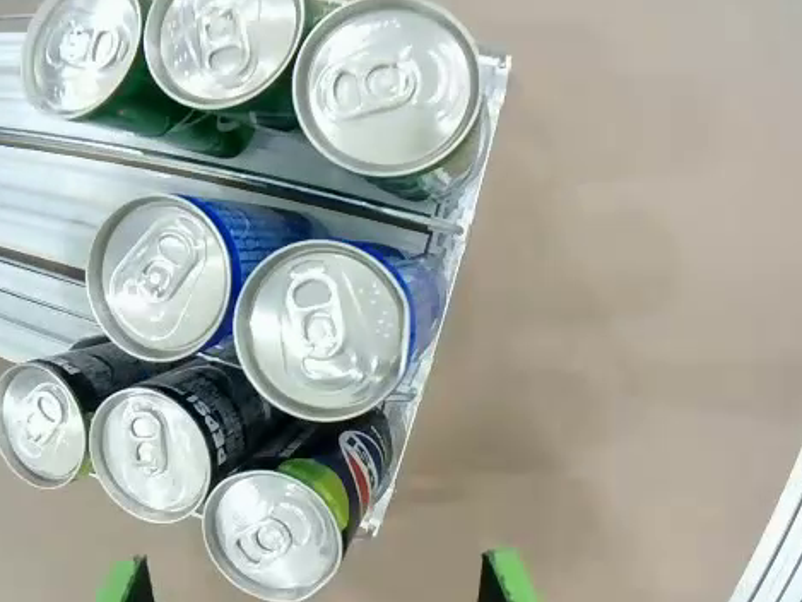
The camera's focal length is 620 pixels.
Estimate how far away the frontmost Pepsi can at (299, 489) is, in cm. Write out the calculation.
Physical size ≈ 4.8 cm
Endpoints: (264, 448), (348, 547)
Size in the image = √((348 − 264)² + (547 − 448)²) = 130 px
Distance from the camera = focal length × physical size ÷ size in the image = 620 × 4.8 ÷ 130 = 22.9 cm
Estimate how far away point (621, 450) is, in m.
0.293
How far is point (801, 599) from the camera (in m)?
0.394
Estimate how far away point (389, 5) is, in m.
0.149
